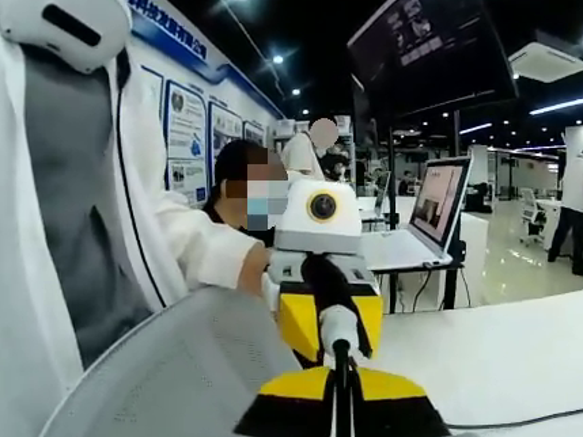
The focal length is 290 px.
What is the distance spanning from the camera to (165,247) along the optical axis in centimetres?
32.0

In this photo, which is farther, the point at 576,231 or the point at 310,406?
the point at 576,231

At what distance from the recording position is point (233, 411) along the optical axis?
26.0 centimetres

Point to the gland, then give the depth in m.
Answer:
[337, 326], 0.144 m

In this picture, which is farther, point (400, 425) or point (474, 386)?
point (474, 386)

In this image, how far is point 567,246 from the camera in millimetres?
2429

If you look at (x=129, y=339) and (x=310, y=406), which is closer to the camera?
(x=310, y=406)

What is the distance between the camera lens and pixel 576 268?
80.18 inches

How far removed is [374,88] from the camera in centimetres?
83.8

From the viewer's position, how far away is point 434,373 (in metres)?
0.403

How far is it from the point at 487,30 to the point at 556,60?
117.34 inches

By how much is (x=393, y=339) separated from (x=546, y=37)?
3128mm

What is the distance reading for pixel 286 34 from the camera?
2975 mm

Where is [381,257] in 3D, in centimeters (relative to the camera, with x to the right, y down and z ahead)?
(21.4, 9.2, 65.7)

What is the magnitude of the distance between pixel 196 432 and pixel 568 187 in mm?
3908

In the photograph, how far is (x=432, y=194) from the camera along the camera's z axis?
2.381ft

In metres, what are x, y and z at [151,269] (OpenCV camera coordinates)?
(-0.164, 0.054, 0.299)

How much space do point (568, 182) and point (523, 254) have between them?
1.251 m
